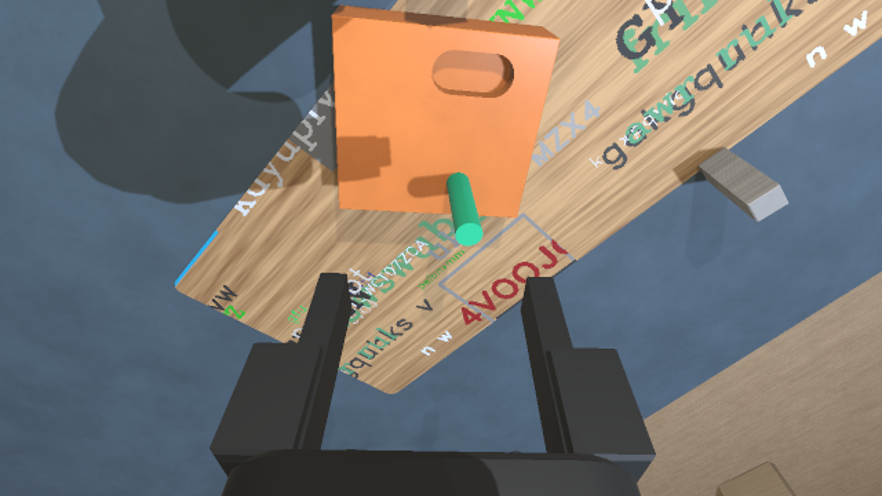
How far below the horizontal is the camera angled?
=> 53°
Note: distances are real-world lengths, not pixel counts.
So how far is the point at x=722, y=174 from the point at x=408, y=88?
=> 23.6cm
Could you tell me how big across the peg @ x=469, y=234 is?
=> 1.5cm
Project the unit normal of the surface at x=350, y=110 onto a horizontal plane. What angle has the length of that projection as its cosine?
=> 90°
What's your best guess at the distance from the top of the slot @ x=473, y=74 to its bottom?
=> 1.1cm
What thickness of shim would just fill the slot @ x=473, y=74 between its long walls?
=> 2.4cm
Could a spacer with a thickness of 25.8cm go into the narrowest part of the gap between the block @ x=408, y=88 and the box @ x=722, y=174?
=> No
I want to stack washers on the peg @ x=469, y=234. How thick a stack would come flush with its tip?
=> 6.1cm
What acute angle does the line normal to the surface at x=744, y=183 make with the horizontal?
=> 0°
